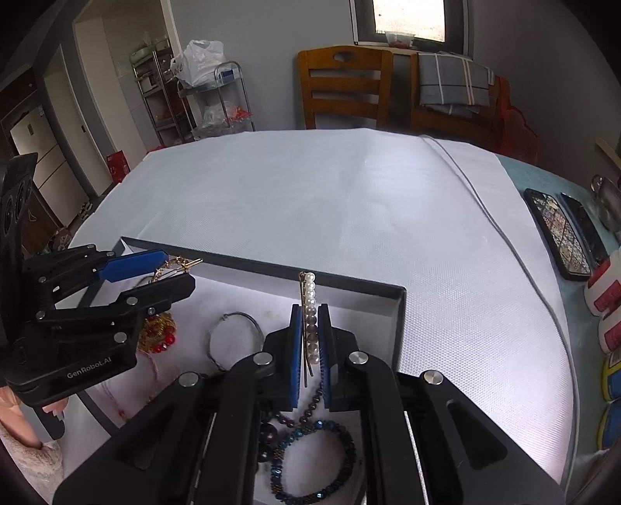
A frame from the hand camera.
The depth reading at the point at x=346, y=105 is 875 millimeters.
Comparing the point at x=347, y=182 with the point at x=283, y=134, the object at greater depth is the point at x=283, y=134.
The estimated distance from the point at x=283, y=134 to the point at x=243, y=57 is 858 millimeters.
